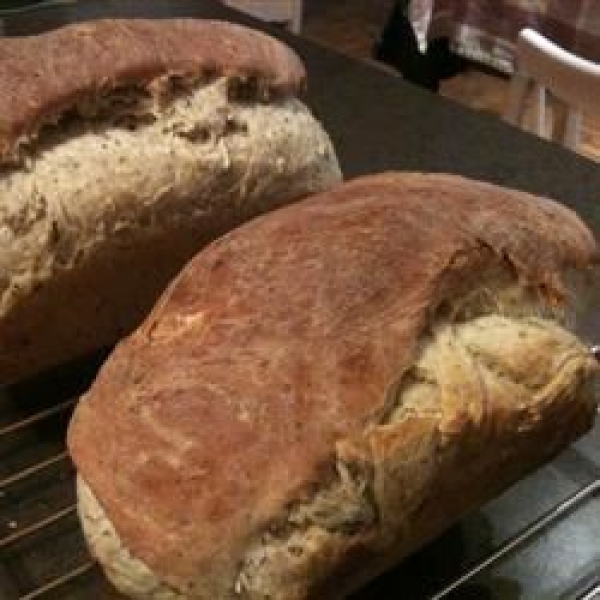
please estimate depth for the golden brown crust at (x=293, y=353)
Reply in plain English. That's 613 mm.
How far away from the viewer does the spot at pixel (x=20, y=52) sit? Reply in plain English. Looks like 765 mm.
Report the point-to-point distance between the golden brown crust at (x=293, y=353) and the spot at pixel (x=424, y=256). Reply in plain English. Looks like 68 mm.
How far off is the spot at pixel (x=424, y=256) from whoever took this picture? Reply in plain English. Somewhere near 641 mm.
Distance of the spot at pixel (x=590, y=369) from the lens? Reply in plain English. It's 655 mm away.
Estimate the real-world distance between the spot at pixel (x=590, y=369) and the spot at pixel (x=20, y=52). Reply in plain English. Best guess: 301 mm.
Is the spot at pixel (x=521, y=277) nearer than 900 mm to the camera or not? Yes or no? Yes.
